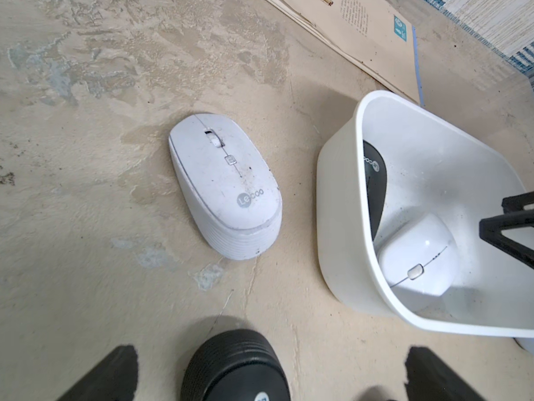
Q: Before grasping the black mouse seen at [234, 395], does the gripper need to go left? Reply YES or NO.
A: YES
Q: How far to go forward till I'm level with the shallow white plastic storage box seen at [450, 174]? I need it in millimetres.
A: 237
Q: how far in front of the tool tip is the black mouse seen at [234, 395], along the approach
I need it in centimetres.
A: 2.6
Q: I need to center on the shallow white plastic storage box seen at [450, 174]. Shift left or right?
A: right
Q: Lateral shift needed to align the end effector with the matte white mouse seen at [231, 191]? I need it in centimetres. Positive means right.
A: -2.7
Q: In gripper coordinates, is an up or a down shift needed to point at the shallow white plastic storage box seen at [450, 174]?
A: down
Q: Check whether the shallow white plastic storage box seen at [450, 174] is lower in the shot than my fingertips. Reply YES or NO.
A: NO
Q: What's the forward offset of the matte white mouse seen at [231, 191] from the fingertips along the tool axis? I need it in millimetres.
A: 99
